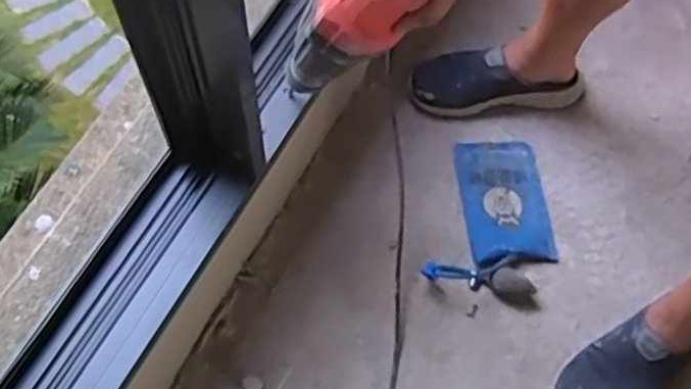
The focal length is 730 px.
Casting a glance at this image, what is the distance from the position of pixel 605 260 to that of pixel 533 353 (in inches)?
7.41

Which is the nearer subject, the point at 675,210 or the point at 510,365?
the point at 510,365

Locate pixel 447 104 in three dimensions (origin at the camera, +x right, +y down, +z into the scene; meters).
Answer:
(0.165, -0.145, 1.184)

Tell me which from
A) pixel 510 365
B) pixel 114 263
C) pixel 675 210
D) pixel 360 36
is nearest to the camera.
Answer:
pixel 360 36

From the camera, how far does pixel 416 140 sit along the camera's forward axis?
3.812ft

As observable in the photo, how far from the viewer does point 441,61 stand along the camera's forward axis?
1189mm

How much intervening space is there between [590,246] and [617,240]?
0.137 feet

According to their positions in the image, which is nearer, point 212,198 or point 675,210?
point 212,198

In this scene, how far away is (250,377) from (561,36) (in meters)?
0.65

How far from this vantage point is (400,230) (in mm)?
1077

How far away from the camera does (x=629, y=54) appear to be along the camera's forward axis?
4.116ft

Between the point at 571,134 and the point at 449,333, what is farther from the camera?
the point at 571,134

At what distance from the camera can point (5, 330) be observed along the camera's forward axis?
80.6 centimetres

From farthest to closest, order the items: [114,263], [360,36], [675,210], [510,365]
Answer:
[675,210] → [510,365] → [114,263] → [360,36]

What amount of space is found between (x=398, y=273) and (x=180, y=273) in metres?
0.37

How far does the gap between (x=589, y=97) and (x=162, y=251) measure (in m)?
0.76

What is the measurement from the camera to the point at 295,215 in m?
1.11

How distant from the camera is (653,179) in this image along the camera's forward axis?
1.16 metres

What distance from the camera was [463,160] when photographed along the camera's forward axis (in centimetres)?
113.5

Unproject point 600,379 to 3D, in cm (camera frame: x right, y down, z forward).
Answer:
(33.7, 24.5, 96.9)

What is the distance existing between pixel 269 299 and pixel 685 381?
584 mm

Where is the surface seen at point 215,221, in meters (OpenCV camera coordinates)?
(-0.147, 0.030, 0.823)

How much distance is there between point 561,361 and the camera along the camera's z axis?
1.02 meters
